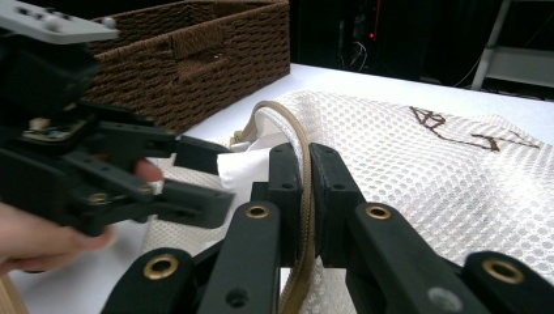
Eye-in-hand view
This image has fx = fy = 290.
From the camera's point of view, how much farther is pixel (144, 51) than pixel (28, 292)?
A. 9.2 cm
B. 6.0 cm
C. 3.9 cm
D. 2.5 cm
A.

How much is the distance from pixel (216, 93) to pixel (144, 51)?
A. 11.4 cm
B. 16.1 cm
A.

I'd like the distance from the camera to pixel (82, 272).
A. 13.4 cm
B. 22.1 cm
C. 8.1 cm
D. 4.9 cm
B.

Okay, pixel (63, 26) versus pixel (527, 84): which one's closer to the camera?
A. pixel (63, 26)
B. pixel (527, 84)
A.

How far is it from pixel (82, 272) over to pixel (63, 26)?
A. 18.5 cm
B. 8.6 cm
C. 12.6 cm
D. 5.9 cm
A.

Depth to pixel (195, 68), please.
A. 19.6 cm
B. 40.3 cm
C. 82.9 cm
D. 9.5 cm
B.

Is pixel (216, 93) more than 30 cm from where the picture was taken?
A. Yes
B. No
A.

